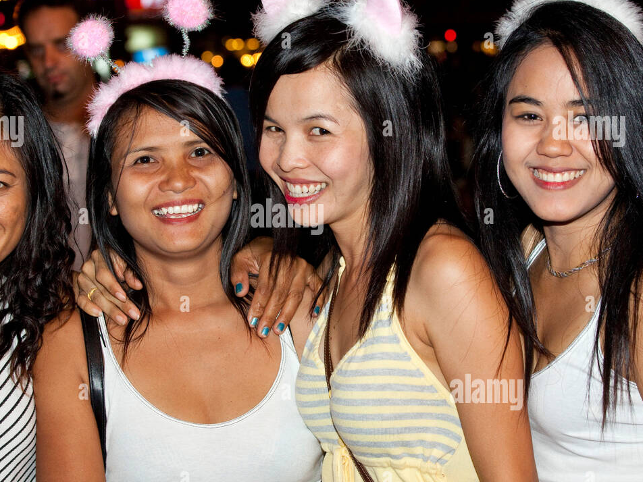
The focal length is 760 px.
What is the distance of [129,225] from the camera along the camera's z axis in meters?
2.30

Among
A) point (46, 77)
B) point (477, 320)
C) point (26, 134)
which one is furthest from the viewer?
point (46, 77)

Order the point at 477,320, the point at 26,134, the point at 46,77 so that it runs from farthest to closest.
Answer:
the point at 46,77 > the point at 26,134 > the point at 477,320

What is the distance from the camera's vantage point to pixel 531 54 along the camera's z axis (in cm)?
214

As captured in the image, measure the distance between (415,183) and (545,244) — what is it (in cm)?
56

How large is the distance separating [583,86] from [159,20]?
16.1 meters

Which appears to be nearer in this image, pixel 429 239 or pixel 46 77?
pixel 429 239

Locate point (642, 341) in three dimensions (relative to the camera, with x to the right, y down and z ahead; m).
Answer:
(0.79, 0.25, 1.89)

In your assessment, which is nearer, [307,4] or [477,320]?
[477,320]

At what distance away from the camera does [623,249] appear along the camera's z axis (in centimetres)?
205

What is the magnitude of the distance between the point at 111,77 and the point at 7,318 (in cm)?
83

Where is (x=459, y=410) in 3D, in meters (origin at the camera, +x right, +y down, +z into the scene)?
(0.35, 0.43, 1.94)

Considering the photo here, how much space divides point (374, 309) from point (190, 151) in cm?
75

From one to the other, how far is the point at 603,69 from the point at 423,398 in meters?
0.99

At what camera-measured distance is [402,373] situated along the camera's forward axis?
202 cm

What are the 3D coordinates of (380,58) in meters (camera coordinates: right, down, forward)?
(0.16, -0.51, 2.13)

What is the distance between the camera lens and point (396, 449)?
6.75ft

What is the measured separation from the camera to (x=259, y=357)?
91.4 inches

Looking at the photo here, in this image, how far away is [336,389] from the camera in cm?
211

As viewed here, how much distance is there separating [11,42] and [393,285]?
11467 mm

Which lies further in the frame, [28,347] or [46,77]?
[46,77]

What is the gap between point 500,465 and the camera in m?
1.90

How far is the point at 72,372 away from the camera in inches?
85.3
